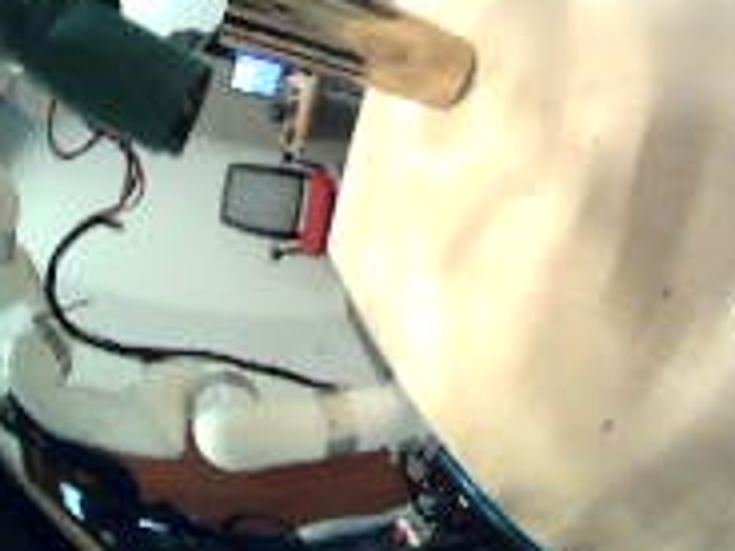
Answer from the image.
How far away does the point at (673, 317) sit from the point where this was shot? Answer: 14.0cm
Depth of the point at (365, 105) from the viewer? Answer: 58.2cm
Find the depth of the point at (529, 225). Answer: 23.9cm
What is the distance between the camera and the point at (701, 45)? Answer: 7.3cm
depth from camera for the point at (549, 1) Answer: 16.5cm
